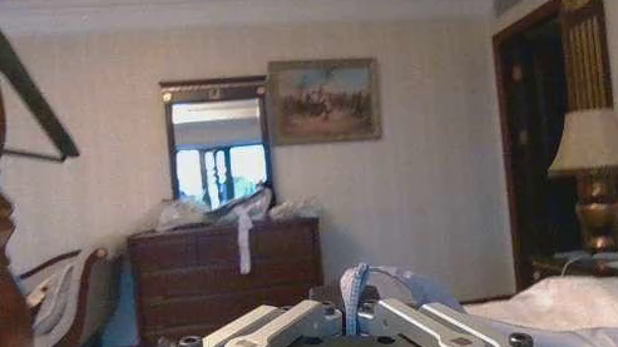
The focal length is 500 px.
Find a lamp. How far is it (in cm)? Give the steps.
Position in the image: (596, 152)
Endpoints: (579, 222), (612, 109)
Size in the image = sqrt((612 - 579)^2 + (222 - 109)^2) = 118 px
Real size: about 59.8 cm
Depth = focal length * real size / size in the image = 500 * 59.8 / 118 = 253.4 cm
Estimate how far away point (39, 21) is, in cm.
338.9
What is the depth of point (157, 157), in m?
3.49
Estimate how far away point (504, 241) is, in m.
3.86
